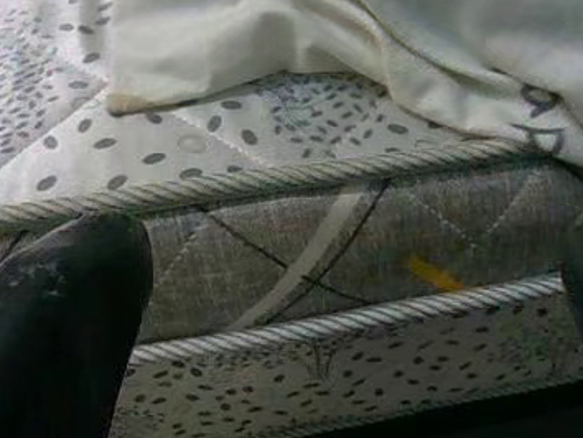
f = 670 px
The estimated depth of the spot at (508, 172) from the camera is 26.0 cm.
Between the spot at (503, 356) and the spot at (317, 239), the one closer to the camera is the spot at (317, 239).
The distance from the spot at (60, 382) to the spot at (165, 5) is 23.9 cm.
